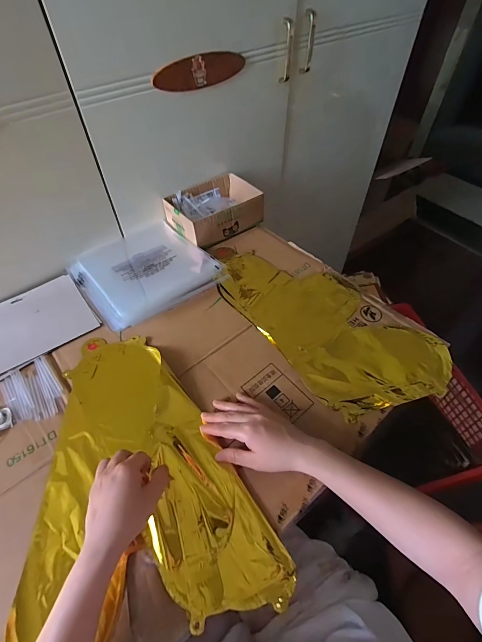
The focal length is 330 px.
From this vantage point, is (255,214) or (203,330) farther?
(255,214)

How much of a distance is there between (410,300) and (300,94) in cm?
143.3

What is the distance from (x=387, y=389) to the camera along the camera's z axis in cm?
50.7

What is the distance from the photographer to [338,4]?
3.537 ft

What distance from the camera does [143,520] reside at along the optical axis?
0.345m

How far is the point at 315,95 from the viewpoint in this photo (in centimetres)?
129.8

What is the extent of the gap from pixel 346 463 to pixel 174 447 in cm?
21.6

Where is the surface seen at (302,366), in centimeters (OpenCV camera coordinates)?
(9.7, 7.2, 51.8)

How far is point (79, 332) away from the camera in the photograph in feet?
1.854

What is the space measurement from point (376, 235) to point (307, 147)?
3.183 ft

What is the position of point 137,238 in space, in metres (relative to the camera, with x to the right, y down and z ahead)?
(-0.232, -0.185, 0.736)

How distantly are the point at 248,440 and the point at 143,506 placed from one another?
136 mm

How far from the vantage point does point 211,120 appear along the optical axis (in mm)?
706

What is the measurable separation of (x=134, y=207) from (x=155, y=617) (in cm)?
68.3

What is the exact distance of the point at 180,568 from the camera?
363mm

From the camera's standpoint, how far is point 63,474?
420 mm

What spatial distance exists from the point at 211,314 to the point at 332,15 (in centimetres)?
120.7

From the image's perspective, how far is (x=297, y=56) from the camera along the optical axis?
2.380ft

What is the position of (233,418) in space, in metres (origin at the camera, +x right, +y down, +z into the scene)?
(-0.010, 0.129, 0.432)

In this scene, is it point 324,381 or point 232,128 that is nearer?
point 324,381

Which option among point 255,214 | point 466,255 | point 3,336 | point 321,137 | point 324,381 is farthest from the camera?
point 466,255

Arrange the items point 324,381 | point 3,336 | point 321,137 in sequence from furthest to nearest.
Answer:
point 321,137 → point 3,336 → point 324,381

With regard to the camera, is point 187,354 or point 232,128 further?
point 232,128
